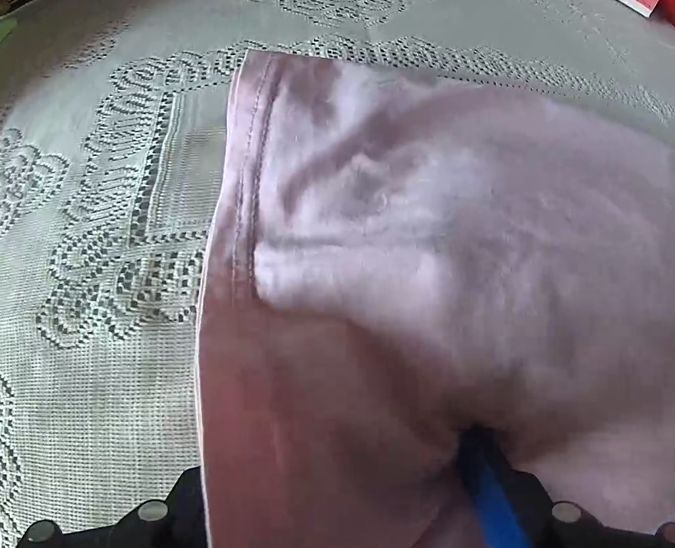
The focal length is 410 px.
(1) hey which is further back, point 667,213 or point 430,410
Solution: Point 667,213 is further away.
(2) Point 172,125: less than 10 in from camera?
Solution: Yes.
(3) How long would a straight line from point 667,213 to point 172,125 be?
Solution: Best guess: 9.5 in.
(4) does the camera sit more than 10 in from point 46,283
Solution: No.
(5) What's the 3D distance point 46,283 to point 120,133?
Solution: Best guess: 3.2 in.
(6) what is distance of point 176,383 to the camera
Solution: Maybe 4.8 in.
